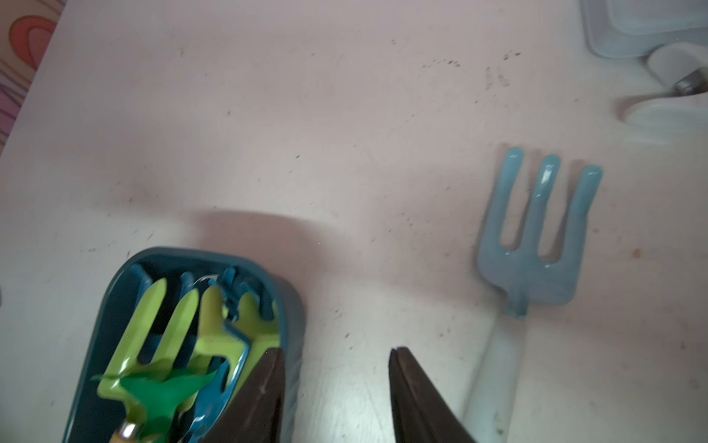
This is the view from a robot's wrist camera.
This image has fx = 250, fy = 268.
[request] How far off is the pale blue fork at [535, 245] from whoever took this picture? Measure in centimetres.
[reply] The depth is 19cm.
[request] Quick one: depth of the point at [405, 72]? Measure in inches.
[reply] That's 10in.
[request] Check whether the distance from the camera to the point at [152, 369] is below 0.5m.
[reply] yes
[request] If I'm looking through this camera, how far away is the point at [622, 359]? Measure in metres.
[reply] About 0.17m from the camera.
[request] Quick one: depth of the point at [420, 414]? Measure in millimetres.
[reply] It's 63mm away.
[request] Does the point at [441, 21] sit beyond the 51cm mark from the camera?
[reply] no
